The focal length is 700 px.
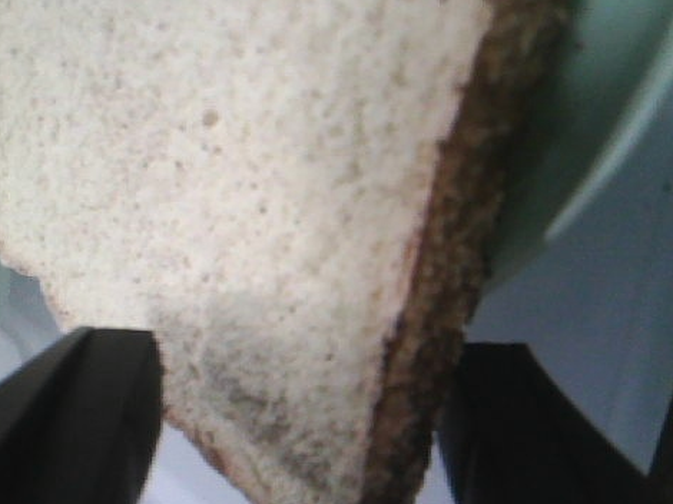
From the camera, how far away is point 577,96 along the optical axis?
3.73 inches

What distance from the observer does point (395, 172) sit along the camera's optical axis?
0.287ft

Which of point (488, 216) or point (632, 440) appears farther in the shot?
point (632, 440)

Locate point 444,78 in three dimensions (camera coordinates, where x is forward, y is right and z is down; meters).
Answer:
(0.081, 0.012, -0.020)

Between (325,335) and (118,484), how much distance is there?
1.32 inches

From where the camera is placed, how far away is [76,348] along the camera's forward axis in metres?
0.103

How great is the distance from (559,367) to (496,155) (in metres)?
0.053

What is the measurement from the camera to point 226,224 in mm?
115

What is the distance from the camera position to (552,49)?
86 millimetres

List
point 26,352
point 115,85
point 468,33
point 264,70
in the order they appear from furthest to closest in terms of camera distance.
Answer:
point 26,352, point 115,85, point 264,70, point 468,33

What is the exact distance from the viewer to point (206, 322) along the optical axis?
0.124 metres

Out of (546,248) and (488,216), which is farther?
(546,248)

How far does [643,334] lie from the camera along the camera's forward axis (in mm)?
111

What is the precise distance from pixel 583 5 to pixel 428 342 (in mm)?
48

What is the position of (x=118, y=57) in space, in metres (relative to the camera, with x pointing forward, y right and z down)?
(0.129, -0.041, -0.036)

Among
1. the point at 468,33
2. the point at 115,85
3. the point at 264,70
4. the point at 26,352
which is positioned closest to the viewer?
the point at 468,33

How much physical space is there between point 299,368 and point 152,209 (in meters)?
0.045

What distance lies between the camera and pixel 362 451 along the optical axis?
10.0 cm

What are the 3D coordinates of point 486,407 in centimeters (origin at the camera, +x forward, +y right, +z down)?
(9.5, 2.0, 2.1)

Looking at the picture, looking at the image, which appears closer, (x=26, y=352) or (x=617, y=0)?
(x=617, y=0)

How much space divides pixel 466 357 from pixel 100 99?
85 millimetres

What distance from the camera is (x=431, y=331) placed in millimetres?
93

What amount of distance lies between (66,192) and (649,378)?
118 mm
